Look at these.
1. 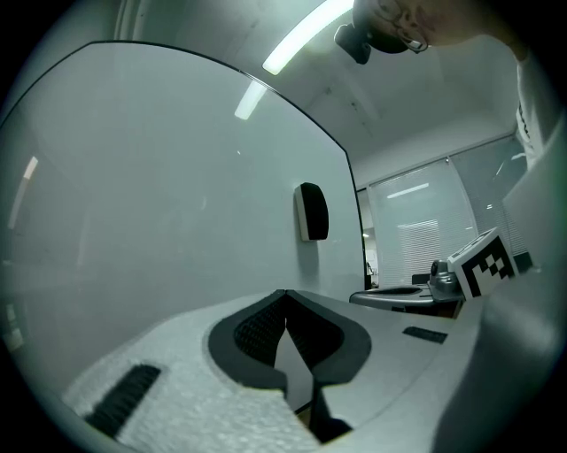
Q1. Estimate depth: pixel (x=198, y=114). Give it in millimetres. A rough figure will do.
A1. ~163 millimeters.

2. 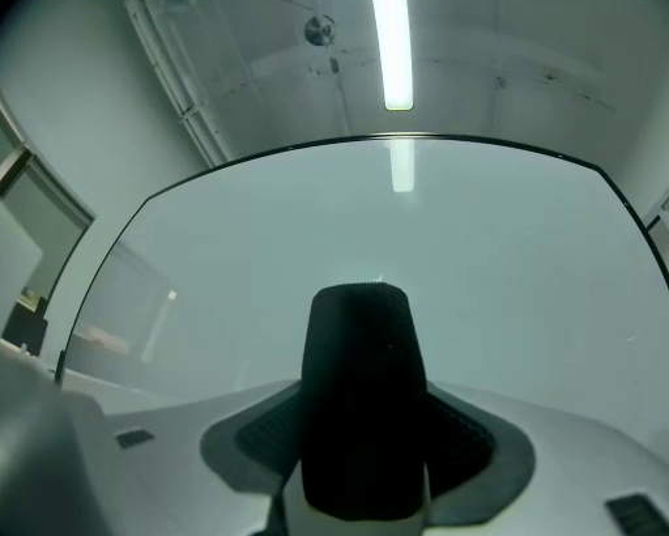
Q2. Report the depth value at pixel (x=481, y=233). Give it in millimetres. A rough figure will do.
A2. ~130 millimeters.

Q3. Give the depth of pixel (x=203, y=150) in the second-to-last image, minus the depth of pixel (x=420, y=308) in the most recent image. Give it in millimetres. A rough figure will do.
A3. 50 millimeters.

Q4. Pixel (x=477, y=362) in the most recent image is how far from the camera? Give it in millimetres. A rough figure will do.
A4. ~85 millimeters.

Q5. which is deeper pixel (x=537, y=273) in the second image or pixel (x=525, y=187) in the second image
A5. Pixel (x=525, y=187) in the second image.

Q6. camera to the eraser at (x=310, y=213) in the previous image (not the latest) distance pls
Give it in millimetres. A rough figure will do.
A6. ~238 millimeters.

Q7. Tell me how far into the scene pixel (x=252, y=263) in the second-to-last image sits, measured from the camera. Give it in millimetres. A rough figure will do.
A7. ~180 millimeters.

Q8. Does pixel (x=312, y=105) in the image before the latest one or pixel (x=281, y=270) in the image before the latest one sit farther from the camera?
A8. Pixel (x=312, y=105) in the image before the latest one.

